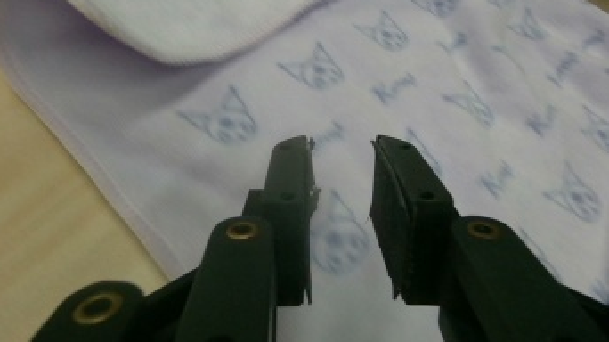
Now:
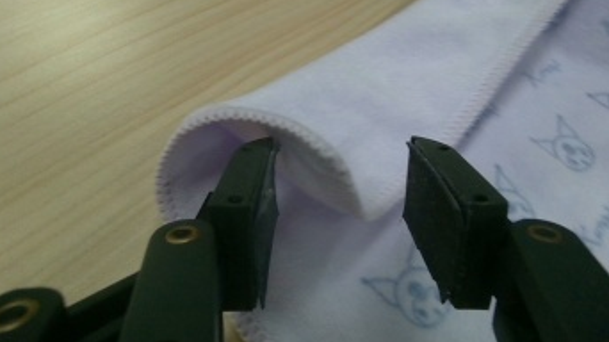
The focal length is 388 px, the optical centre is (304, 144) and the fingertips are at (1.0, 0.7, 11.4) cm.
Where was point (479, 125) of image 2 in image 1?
[308, 14]
